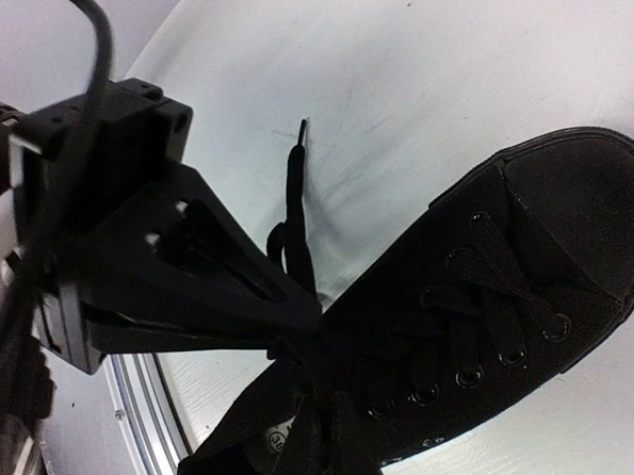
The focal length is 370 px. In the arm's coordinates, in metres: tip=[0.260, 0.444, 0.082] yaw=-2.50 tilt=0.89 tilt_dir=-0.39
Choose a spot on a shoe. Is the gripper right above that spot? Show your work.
Shoe: pixel (523, 266)
Going straight down, the gripper lands at: (336, 403)
Error right in the picture ≈ 0.049 m
Error up in the picture ≈ 0.039 m
Picture right, in the arm's axes = (cos(yaw), sin(yaw)) = (cos(-2.50), sin(-2.50)) = (-0.801, -0.598)
Picture up, in the arm's axes = (-sin(yaw), cos(yaw)) = (0.598, -0.801)
Move = error right · picture right + error up · picture up = 0.049 · (-0.801, -0.598) + 0.039 · (0.598, -0.801) = (-0.016, -0.061) m
New position = tip + move = (0.260, 0.444) + (-0.016, -0.061) = (0.244, 0.383) m
Distance to move = √((-0.016)² + (-0.061)²) = 0.063 m
Lined up (within 0.02 m)? 0.063 ≥ 0.02, so no
